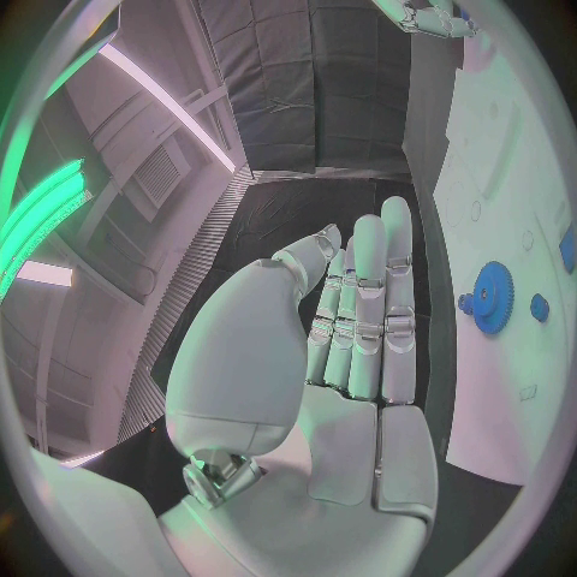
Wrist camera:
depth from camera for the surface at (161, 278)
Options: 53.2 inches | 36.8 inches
53.2 inches
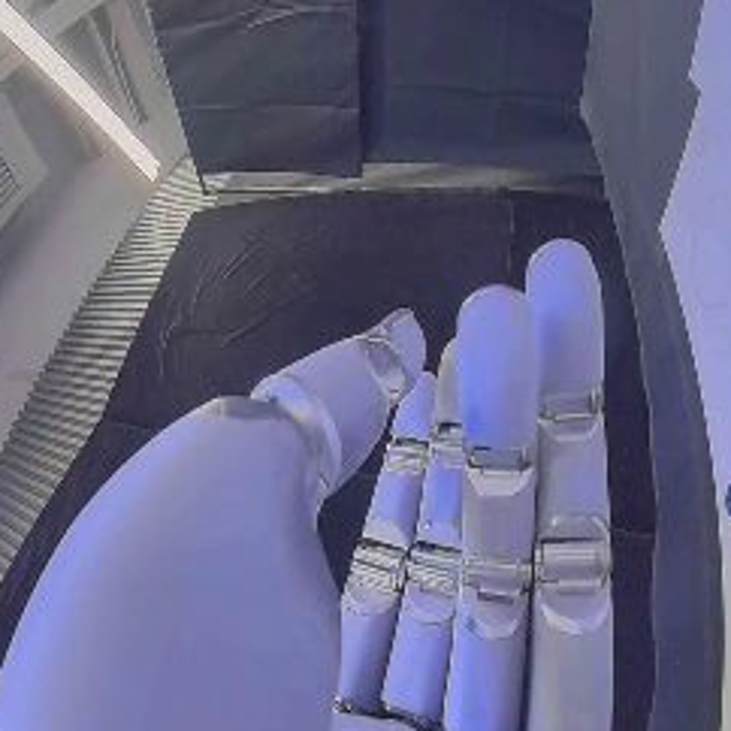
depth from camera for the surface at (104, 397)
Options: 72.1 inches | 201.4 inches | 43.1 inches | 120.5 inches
43.1 inches
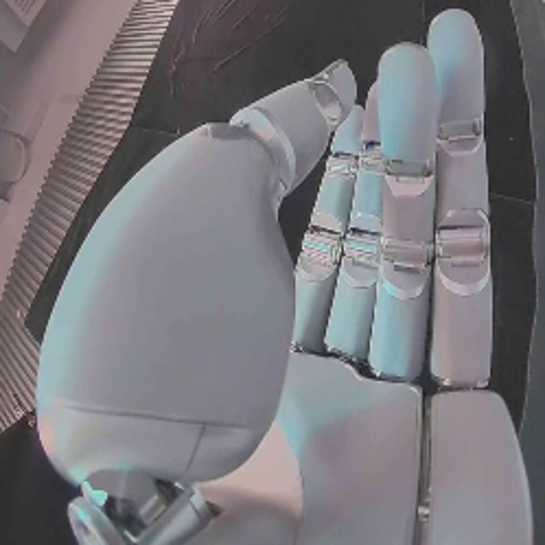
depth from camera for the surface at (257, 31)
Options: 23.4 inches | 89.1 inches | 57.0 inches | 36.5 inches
36.5 inches
